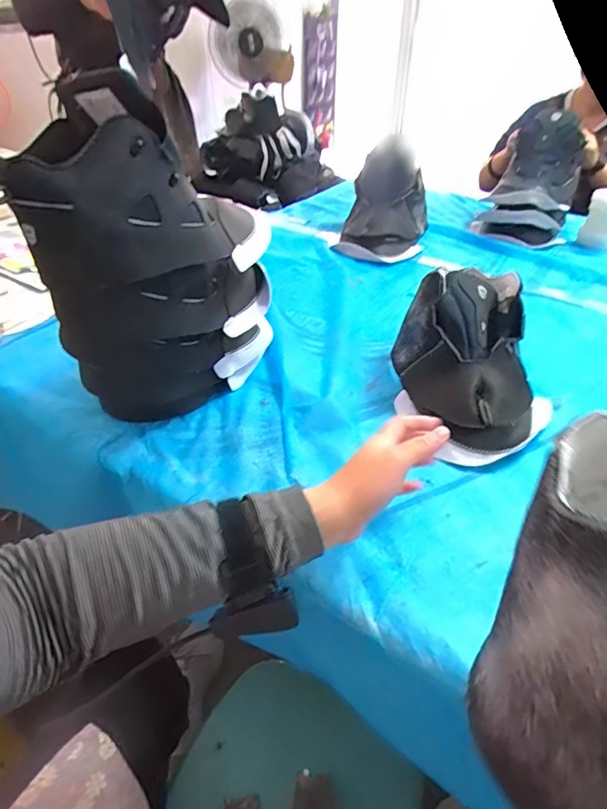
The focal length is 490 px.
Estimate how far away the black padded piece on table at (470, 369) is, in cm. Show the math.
Endpoints: (470, 268), (472, 468)
True size ≈ 26.2 cm
Apparent size = √((472 - 470)² + (468 - 268)²) = 200 px
Depth = focal length × true size / apparent size = 490 × 26.2 / 200 = 64.2 cm
